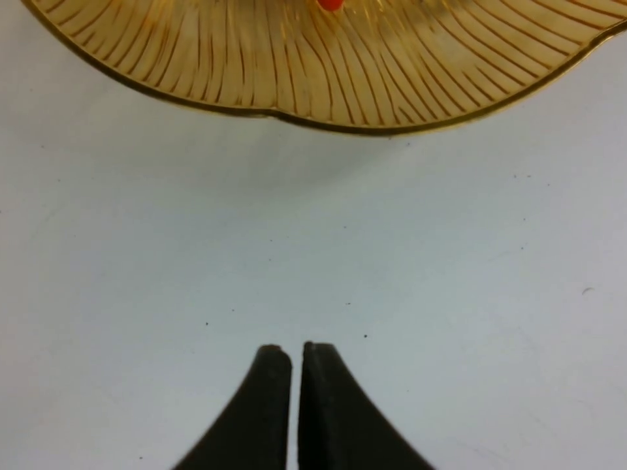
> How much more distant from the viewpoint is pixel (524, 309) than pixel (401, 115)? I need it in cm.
6 cm
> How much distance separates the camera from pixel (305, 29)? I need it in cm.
19 cm
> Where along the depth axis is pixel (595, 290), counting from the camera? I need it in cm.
24 cm
